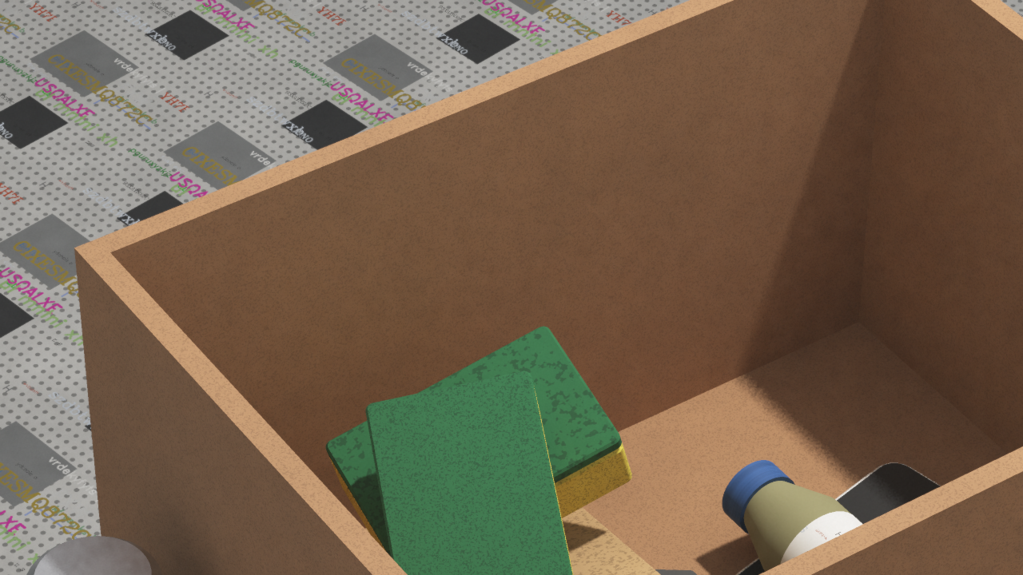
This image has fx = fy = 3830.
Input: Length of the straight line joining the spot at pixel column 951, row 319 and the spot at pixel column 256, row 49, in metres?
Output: 1.41 meters.
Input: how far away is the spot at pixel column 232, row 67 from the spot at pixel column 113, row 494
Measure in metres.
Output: 1.51 meters.
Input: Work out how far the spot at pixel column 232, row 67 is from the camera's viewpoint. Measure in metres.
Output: 3.03 meters.
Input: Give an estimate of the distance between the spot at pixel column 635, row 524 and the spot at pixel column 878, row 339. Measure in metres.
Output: 0.17 meters.
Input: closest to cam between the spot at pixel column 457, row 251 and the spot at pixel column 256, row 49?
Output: The spot at pixel column 457, row 251.
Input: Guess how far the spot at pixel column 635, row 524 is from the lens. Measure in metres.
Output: 1.67 meters.
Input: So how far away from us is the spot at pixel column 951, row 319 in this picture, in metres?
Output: 1.71 meters.
